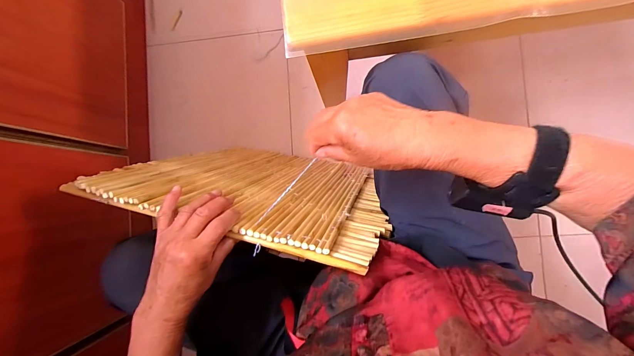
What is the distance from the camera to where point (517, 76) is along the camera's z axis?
0.736 metres

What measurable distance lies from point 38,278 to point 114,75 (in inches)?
17.66

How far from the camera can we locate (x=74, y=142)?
1.779ft

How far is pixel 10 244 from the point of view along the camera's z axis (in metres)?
0.517

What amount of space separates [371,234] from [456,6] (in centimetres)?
29.3

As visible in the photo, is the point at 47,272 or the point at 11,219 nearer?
the point at 11,219

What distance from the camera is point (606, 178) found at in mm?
204

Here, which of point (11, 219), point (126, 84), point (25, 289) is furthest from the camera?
point (126, 84)

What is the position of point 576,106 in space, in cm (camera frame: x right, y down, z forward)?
(62.6, -17.4, 71.2)

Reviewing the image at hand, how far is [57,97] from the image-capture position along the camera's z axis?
0.510m

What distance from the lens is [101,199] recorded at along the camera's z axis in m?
0.379

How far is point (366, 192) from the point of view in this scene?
55.8 cm

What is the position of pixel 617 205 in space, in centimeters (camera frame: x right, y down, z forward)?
(20.9, 1.9, 20.5)

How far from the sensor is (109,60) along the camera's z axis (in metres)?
0.660

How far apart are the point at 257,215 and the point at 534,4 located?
403 millimetres

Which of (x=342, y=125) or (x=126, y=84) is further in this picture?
(x=126, y=84)

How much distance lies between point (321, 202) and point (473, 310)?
270 mm

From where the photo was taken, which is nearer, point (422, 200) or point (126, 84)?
point (422, 200)

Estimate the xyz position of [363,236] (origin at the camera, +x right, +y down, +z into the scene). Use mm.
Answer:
(61, 76, 386)

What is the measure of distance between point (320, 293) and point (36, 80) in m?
0.560

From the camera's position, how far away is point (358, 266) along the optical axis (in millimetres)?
313

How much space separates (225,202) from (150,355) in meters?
0.173

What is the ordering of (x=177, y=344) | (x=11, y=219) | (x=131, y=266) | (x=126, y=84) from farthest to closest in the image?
1. (x=126, y=84)
2. (x=11, y=219)
3. (x=131, y=266)
4. (x=177, y=344)
